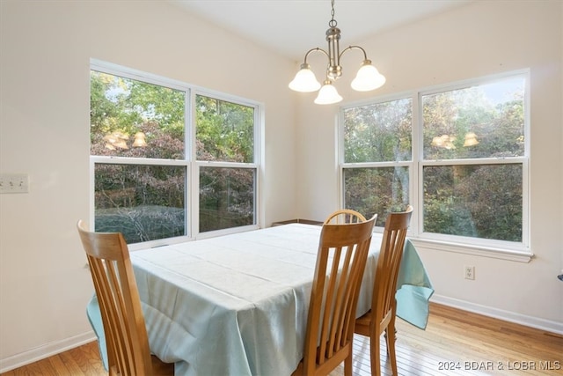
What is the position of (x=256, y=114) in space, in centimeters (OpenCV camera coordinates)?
(-29, -86, 338)

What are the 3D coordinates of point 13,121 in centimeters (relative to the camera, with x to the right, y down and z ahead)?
(-164, -41, 177)

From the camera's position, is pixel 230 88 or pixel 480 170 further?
pixel 230 88

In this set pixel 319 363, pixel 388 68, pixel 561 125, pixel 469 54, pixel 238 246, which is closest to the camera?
pixel 319 363

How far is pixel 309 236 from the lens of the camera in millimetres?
1978

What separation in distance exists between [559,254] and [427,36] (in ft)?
6.96

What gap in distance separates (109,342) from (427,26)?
133 inches

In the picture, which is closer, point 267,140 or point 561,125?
point 561,125

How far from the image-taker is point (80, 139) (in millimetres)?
2045

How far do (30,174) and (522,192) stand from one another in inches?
141

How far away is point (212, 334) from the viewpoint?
868 millimetres

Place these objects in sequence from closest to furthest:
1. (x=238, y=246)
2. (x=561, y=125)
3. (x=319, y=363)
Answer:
(x=319, y=363)
(x=238, y=246)
(x=561, y=125)

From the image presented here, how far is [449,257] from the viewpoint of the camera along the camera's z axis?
2.62m

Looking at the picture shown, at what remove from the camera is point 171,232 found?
103 inches

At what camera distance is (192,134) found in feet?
8.89

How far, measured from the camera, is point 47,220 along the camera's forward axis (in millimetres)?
1904

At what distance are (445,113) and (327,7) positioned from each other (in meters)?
1.44

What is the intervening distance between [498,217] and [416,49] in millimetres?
1705

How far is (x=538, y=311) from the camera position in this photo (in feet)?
7.28

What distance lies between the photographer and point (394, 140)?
3002mm

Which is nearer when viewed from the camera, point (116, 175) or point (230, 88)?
point (116, 175)

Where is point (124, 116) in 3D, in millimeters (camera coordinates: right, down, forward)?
(-1259, -571, 2318)

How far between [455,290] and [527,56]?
78.8 inches
